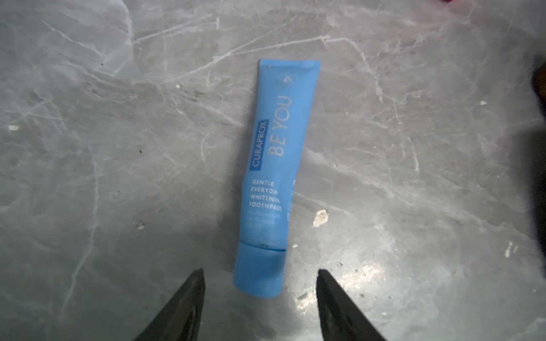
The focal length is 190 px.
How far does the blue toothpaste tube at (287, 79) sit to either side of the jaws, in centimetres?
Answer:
right by 1.5 centimetres
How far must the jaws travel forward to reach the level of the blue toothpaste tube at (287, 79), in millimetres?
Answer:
87 millimetres
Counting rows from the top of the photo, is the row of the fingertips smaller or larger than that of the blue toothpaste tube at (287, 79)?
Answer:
larger
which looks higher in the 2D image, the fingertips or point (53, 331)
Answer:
the fingertips
